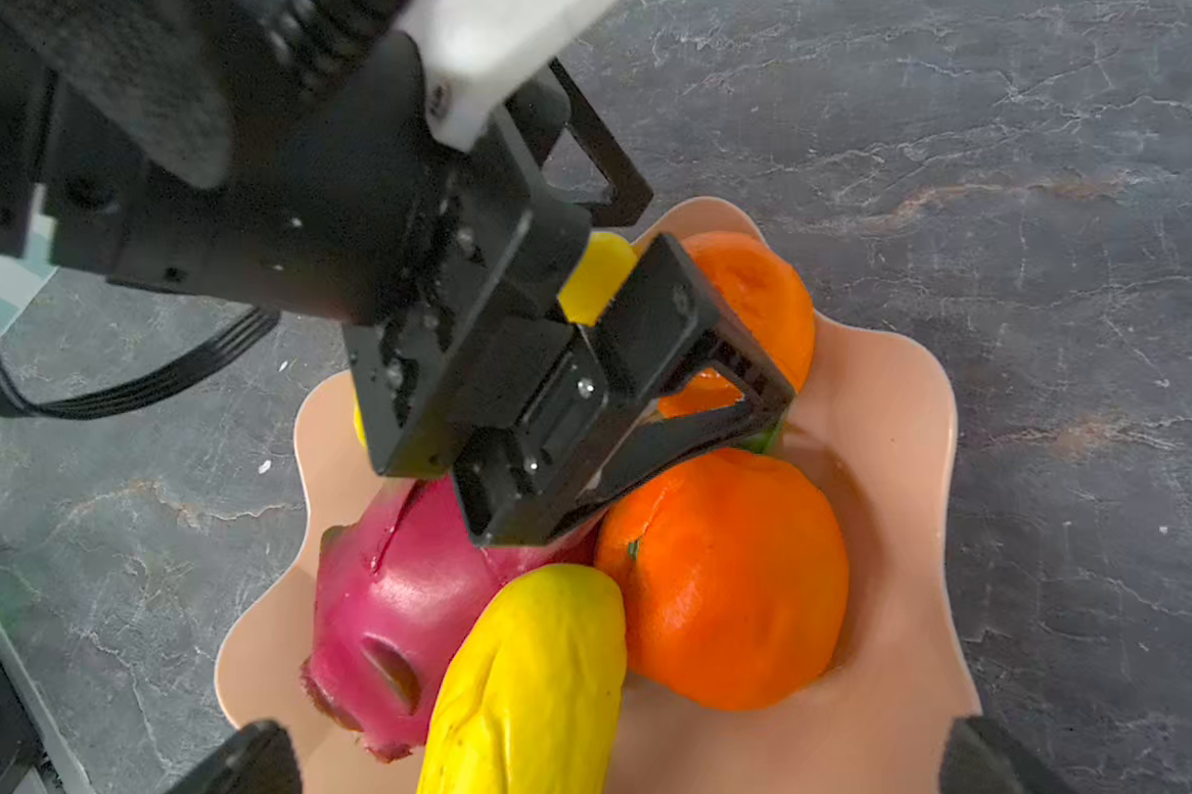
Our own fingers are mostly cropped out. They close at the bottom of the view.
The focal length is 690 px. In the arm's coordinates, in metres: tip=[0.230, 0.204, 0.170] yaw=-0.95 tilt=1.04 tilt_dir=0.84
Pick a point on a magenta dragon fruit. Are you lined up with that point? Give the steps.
Magenta dragon fruit: at (399, 600)
Spot straight below the gripper: (767, 790)
Error right in the picture ~ -0.090 m
Error up in the picture ~ 0.044 m
Picture right, in the arm's axes = (cos(yaw), sin(yaw)) = (cos(-0.95), sin(-0.95)) = (0.582, -0.813)
Picture up, in the arm's axes = (-sin(yaw), cos(yaw)) = (0.813, 0.582)
Move = error right * picture right + error up * picture up = -0.090 * (0.582, -0.813) + 0.044 * (0.813, 0.582) = (-0.017, 0.099) m
New position = tip + move = (0.230, 0.204) + (-0.017, 0.099) = (0.213, 0.303) m
Distance to move = sqrt((-0.017)**2 + 0.099**2) = 0.100 m
Lined up (within 0.02 m)? 0.100 >= 0.02, so no
